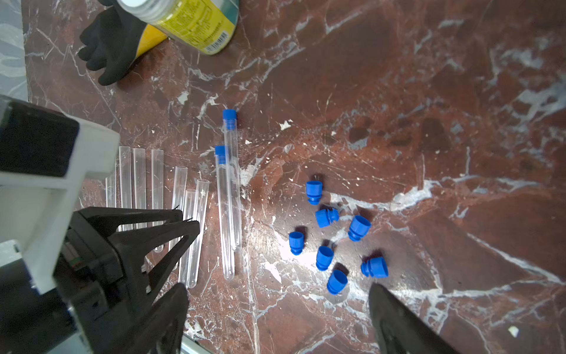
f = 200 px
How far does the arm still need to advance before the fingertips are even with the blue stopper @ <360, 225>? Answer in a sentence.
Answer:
Counting only the direction the gripper points, the blue stopper @ <360, 225> is ahead of the jaw tips by 7.9 cm.
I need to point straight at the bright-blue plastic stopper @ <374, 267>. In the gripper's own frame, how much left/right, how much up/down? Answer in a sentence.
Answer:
The in-plane displacement from the gripper axis to the bright-blue plastic stopper @ <374, 267> amounts to 8.6 cm right and 5.6 cm down.
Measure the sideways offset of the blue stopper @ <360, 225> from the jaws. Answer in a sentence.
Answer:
Measured left/right from the fingertips, the blue stopper @ <360, 225> sits 7.4 cm right.
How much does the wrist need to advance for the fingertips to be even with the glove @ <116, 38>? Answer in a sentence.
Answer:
The fingertips would draw level with the glove @ <116, 38> after a forward move of 28.3 cm.
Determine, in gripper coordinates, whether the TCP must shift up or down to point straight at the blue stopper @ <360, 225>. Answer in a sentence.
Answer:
In the gripper frame, the vertical direction toward the blue stopper @ <360, 225> is down.
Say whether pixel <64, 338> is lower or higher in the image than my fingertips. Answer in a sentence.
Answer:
In the image, pixel <64, 338> appears lower than the fingertips.
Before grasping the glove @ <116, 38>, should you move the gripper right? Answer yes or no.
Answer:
No
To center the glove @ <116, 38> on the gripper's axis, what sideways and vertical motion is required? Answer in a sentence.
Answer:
To line the gripper up with the glove @ <116, 38> in its own frame, it should move 23.8 cm left and 12.9 cm up.
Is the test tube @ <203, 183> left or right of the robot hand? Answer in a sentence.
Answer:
Compared with the jaws, the test tube @ <203, 183> is off to the left.
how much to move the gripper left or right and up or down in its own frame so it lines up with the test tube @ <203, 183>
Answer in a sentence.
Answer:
To center the test tube @ <203, 183> on the tool axis, the gripper moves 10.1 cm left and 3.9 cm down.
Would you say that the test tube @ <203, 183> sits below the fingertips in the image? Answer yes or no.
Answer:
No.
